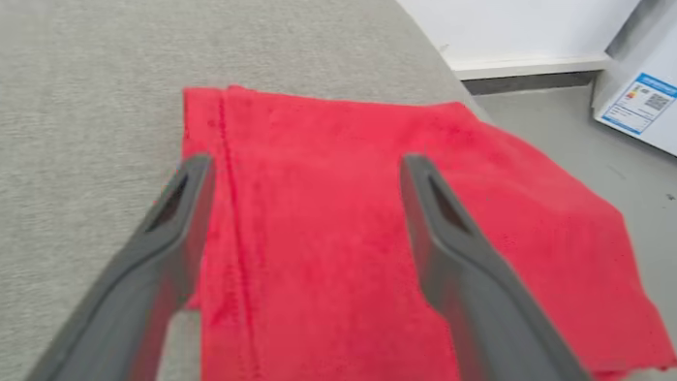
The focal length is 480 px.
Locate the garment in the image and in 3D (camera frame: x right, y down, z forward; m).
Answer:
(340, 254), at (0.001, 0.026, 0.199)

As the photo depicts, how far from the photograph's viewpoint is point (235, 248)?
7.50 inches

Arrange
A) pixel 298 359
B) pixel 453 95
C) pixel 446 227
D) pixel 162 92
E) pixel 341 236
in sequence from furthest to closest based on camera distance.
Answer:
pixel 453 95
pixel 162 92
pixel 341 236
pixel 298 359
pixel 446 227

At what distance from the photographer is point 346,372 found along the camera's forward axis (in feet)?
0.555

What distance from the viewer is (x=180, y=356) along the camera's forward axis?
17.8 centimetres

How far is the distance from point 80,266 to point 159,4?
199mm

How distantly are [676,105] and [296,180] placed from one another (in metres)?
0.849

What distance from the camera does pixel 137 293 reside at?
7.3cm

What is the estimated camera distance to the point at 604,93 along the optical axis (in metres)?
0.890

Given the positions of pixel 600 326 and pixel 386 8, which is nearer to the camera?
pixel 600 326

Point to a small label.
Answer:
(641, 100)

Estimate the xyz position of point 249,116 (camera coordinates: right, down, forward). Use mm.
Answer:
(-44, -37, 231)

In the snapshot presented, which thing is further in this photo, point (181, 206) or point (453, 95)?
point (453, 95)

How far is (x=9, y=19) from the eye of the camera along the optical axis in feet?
0.859

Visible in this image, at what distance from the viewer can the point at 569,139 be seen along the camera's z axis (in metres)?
0.938

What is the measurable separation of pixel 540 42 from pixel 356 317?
0.793 m

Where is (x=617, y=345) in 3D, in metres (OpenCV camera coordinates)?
(0.115, 0.064, 0.211)

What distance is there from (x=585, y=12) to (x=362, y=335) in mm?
824

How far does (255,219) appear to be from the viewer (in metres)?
0.199
